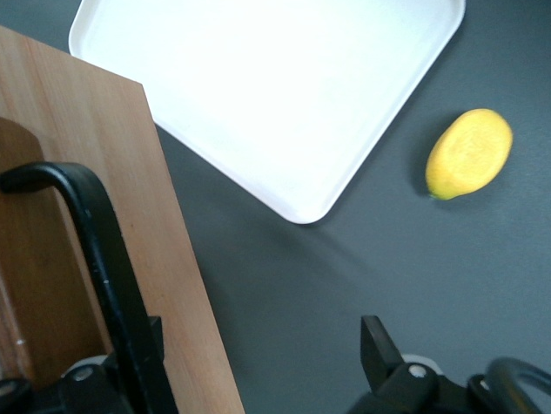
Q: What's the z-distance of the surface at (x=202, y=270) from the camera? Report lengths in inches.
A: Roughly 16 inches.
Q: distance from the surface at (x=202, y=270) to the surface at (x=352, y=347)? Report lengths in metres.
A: About 0.19 metres apart.
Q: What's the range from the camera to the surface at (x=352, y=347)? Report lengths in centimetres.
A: About 37 centimetres.
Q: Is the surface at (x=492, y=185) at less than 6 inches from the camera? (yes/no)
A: no
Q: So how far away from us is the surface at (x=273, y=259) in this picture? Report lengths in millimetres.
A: Estimated at 380 millimetres.
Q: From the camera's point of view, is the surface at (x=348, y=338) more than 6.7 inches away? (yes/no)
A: yes
